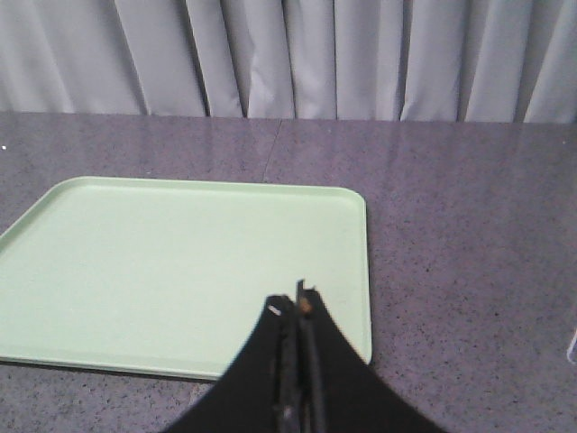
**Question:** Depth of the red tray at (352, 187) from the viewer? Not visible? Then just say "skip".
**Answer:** skip

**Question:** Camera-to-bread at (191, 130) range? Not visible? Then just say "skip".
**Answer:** skip

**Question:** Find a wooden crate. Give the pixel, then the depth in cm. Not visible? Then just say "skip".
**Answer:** skip

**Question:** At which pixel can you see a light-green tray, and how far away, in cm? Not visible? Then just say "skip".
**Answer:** (180, 262), 43.2 cm

